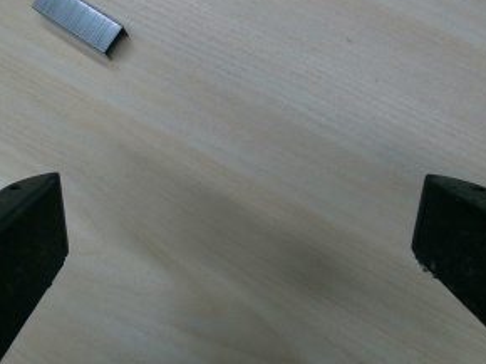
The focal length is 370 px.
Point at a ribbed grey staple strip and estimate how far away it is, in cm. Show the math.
Location: (62, 7)
Edge pixels: (68, 31), (87, 3)
Span in pixels = √((87 − 68)² + (31 − 3)²) = 34 px
Real span ≈ 1.3 cm
Distance = focal length × real span / span in pixels = 370 × 1.3 / 34 = 14.1 cm
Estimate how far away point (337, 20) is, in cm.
13.4
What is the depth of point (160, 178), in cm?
13.4
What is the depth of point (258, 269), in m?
0.127
